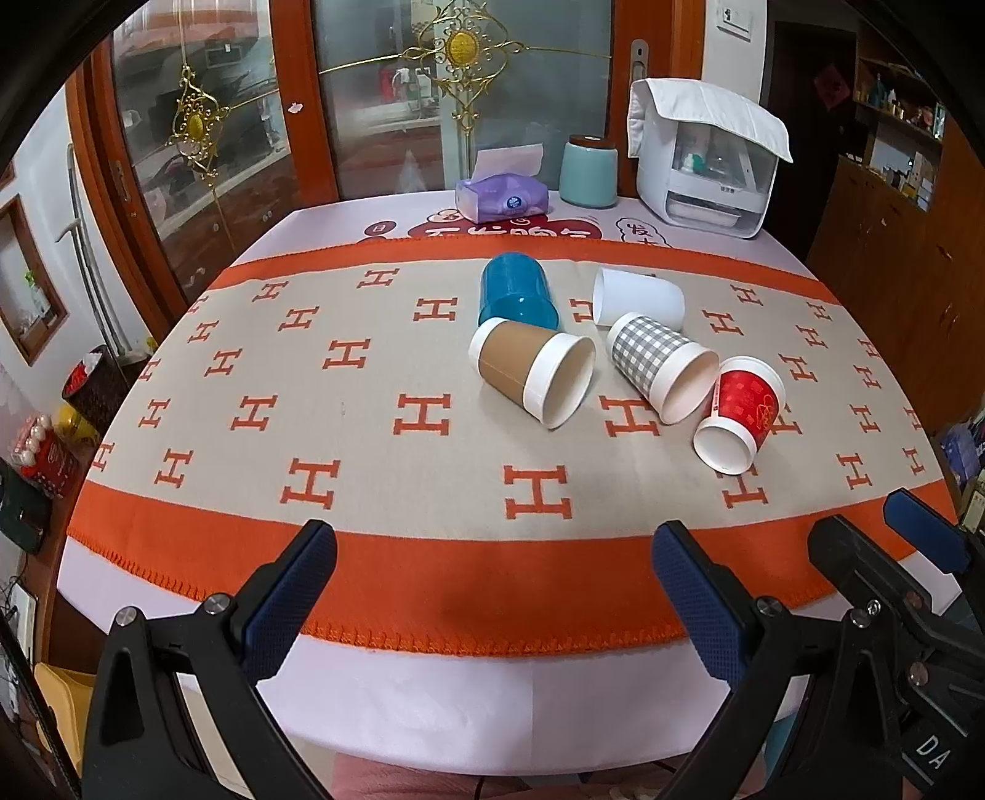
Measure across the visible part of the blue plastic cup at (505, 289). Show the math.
Actual size ≈ 6.6 cm
Opposite edges: (480, 287), (550, 293)
Apparent size = sqrt((550 - 480)^2 + (293 - 287)^2) = 70 px
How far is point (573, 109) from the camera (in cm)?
57.6
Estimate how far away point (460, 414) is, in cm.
30.9
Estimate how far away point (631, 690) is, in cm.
17.3
